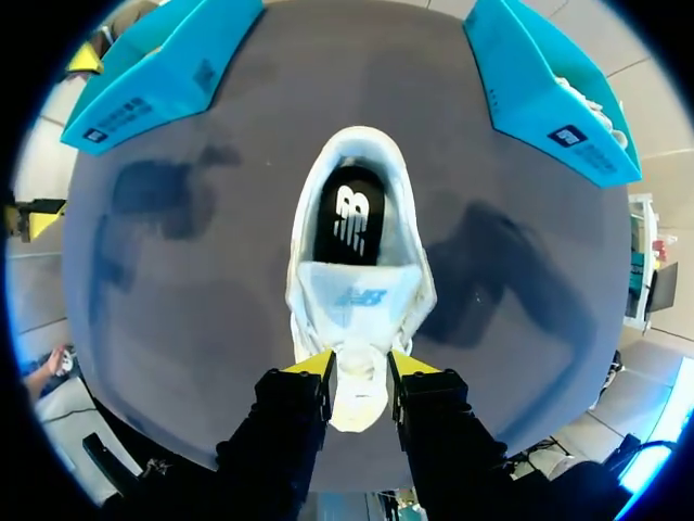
Q: If a gripper carried one of them right in front of its camera, which would leave less of the scene visible, the shoe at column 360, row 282 or the tongue?
A: the shoe
Q: With image rows numbered from the top starting at zero, is the row number of the shoe larger than that of the dark insole?
A: yes
Q: Would an on-camera flash light the dark insole less strongly than the tongue?
A: yes
Q: If a gripper can open just wide enough to grasp the shoe, can it open wide enough to grasp the tongue?
A: yes
